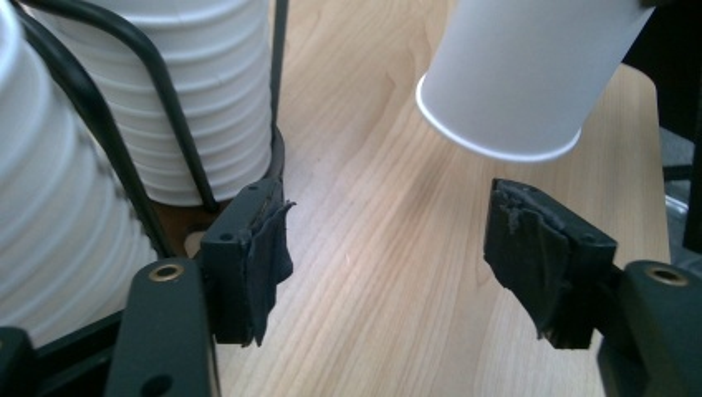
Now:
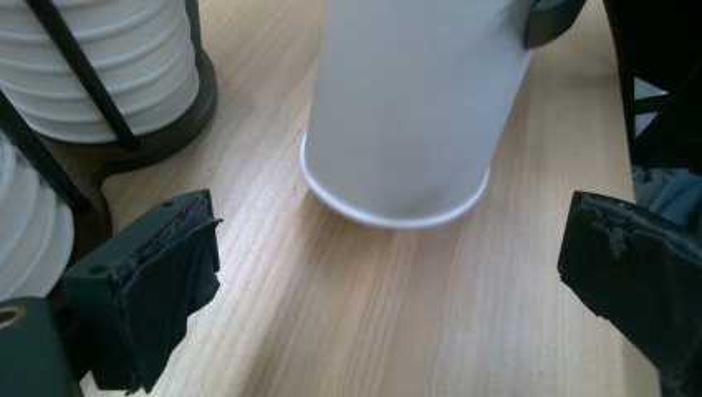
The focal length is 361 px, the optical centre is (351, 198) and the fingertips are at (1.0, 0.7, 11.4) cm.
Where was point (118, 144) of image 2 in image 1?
[202, 208]
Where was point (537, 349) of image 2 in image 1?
out of view
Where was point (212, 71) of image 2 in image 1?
[282, 144]
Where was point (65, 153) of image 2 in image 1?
[161, 212]
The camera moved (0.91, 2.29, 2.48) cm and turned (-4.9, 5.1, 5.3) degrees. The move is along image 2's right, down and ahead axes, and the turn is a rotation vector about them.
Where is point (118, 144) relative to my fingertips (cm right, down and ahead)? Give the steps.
In image 1: (202, 208)
Lens distortion: small
With the camera's turn undone = (202, 208) rotated by (4.9, -5.1, -5.3) degrees = (163, 193)
Shift in y = 193 - 144 = 49 px
Pixels from centre = 193 - 198 = -5 px
Depth = (focal length * move down - pixels from centre * move ahead) / shift = (361 * 2.29 - (-5) * 2.48) / 49 = (826.69 - (-12.4)) / 49 = 839.09 / 49 = 17.1 cm
Right of the camera = (x - centre x) * depth / focal length = (118 - 351) * 17.1 / 361 = -11.0 cm
Down from the camera = (y - centre y) * depth / focal length = (144 - 198) * 17.1 / 361 = -2.6 cm
From the fingertips = (right, down, depth) - fingertips = (-11.0, -2.6, 17.1) - (1.0, 0.7, 11.4) = (-12.0, -3.3, 5.7) cm
Between the fingers? no
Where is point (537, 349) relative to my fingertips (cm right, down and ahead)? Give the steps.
In image 1: out of view, so can't triangulate
Estimated depth ≈ 17.5 cm
Right of the camera = (x - centre x) * depth / focal length = (537 - 351) * 17.5 / 361 = 9.0 cm
Down from the camera = (y - centre y) * depth / focal length = (349 - 198) * 17.5 / 361 = 7.3 cm
From the fingertips = (right, down, depth) - fingertips = (9.0, 7.3, 17.5) - (1.0, 0.7, 11.4) = (8.0, 6.6, 6.1) cm
Between the fingers? no
